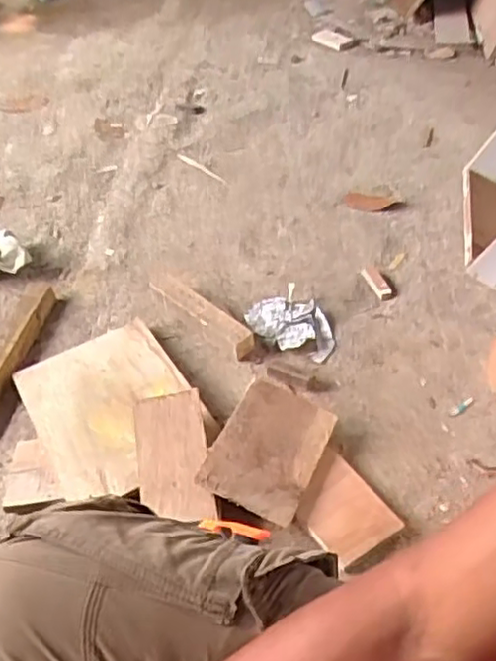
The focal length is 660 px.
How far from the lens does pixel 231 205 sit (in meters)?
1.456

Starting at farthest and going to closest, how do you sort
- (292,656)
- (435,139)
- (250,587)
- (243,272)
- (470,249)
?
(435,139) > (243,272) > (470,249) > (250,587) > (292,656)

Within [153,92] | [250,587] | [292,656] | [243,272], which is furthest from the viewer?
[153,92]

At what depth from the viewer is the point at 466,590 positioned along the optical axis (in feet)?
1.024

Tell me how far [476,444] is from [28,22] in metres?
2.227

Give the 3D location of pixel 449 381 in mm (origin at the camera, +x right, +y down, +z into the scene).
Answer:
(323, 83, 1040)

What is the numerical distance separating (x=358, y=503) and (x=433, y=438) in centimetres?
17.5

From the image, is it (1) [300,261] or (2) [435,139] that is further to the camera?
(2) [435,139]

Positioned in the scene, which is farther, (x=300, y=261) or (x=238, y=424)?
(x=300, y=261)

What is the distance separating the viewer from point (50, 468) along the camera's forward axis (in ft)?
3.163

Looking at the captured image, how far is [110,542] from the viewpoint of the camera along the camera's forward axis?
1.492 feet

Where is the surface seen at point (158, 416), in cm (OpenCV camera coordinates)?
(-12.9, 12.5, 95.3)

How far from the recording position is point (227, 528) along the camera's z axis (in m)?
0.829

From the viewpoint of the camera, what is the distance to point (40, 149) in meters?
1.733

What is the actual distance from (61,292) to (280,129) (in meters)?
0.780

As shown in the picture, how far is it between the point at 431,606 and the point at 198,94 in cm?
179.0

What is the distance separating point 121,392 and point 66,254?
0.448 metres

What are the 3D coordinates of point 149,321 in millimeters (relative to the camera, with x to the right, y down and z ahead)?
(-183, -16, 1234)

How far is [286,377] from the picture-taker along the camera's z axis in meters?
1.074

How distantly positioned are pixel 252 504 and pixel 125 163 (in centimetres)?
105.7

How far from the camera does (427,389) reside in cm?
104.2

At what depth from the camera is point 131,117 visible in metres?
1.787

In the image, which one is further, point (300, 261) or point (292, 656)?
point (300, 261)
